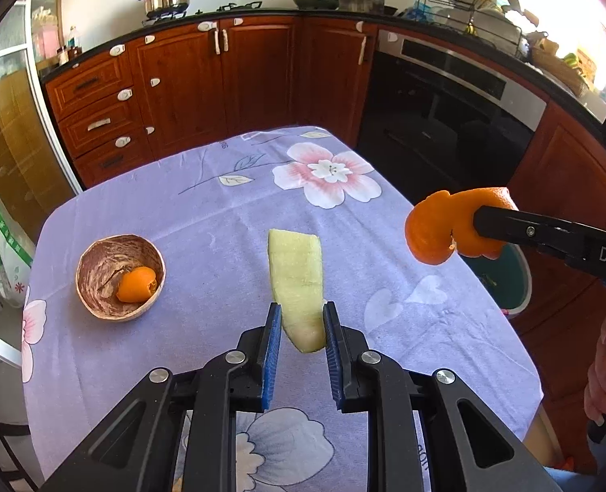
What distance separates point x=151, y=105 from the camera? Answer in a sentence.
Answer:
Looking through the camera, point x=151, y=105 is about 84.1 cm away.
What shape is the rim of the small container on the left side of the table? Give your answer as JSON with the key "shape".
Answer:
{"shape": "round"}
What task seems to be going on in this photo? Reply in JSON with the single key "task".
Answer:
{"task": "picking up pieces of peel with grippers"}
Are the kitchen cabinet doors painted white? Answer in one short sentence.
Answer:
No, the cabinet doors are reddish-brown.
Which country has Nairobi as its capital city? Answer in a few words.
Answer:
Kenya
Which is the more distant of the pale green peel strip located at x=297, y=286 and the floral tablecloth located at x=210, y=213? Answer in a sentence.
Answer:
Ranking the pale green peel strip located at x=297, y=286 and the floral tablecloth located at x=210, y=213 by depth, the farther comes out as the floral tablecloth.
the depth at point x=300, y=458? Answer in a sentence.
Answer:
Point x=300, y=458 has a depth from the camera of 14.0 cm.
